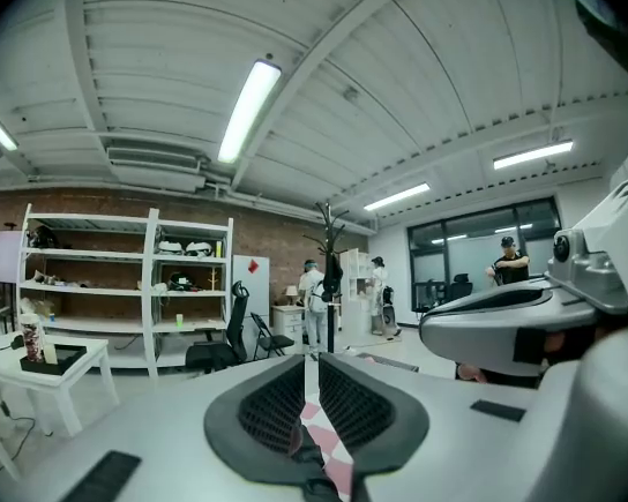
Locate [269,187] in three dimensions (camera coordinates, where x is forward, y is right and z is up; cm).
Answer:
(311.3, -81.7, 118.7)

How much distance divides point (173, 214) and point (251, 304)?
1.90 metres

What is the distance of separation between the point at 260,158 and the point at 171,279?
2048mm

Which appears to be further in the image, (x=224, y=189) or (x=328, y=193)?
(x=328, y=193)

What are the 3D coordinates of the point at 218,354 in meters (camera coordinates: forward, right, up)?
(1.279, -0.855, -0.917)

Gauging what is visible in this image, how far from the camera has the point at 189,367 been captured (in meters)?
1.16

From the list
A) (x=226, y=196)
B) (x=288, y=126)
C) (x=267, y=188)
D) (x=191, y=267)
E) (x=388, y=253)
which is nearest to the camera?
(x=288, y=126)

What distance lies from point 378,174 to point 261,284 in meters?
2.57

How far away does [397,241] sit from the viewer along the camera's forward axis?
4.50 meters

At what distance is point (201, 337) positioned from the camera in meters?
2.20

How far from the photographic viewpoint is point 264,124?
1550mm

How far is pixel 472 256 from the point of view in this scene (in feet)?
10.29

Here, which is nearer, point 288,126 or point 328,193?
point 288,126

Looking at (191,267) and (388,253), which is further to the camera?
(388,253)

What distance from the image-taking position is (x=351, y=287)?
12.901 feet

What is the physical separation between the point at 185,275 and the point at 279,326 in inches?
66.01

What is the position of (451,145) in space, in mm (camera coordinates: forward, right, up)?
(1789, 1802, 1420)

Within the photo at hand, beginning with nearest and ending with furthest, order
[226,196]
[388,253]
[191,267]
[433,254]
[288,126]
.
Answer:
1. [288,126]
2. [191,267]
3. [226,196]
4. [433,254]
5. [388,253]

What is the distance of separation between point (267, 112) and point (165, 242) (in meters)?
1.89

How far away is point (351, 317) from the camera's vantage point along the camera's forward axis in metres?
3.78

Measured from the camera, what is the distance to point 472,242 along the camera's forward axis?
3167 mm

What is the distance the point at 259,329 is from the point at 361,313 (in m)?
2.31

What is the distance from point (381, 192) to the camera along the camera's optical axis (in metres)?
3.36
